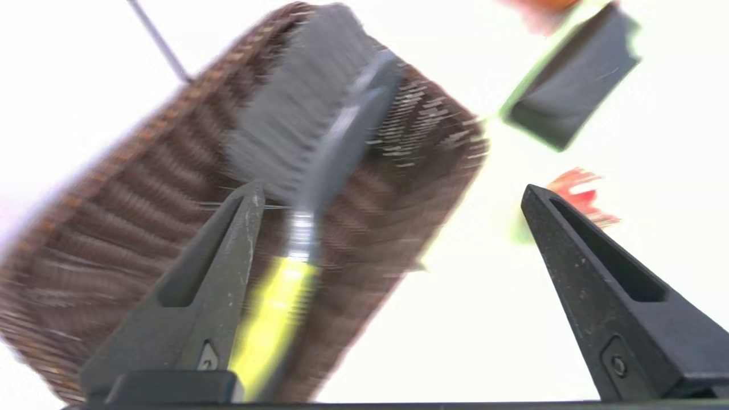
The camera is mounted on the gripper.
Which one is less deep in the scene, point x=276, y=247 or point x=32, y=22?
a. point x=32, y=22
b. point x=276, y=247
b

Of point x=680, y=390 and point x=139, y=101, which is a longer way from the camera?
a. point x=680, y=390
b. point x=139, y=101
b

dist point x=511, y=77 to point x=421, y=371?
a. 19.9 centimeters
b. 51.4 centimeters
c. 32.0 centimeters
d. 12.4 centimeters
c

